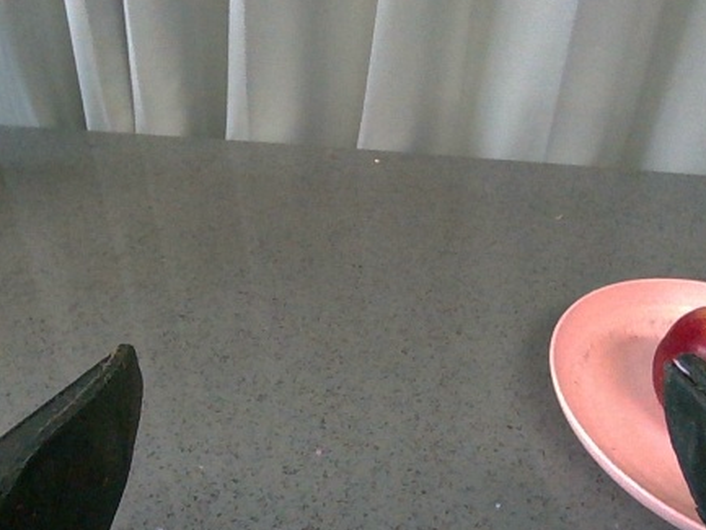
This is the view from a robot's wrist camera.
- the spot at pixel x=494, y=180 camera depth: 0.695 metres
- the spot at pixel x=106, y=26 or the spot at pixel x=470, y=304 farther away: the spot at pixel x=106, y=26
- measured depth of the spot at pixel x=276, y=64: 0.693 metres
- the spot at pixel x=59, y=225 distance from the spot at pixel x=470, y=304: 0.385 metres
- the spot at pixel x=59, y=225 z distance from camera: 0.603 metres
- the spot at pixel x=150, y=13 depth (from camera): 0.668 metres
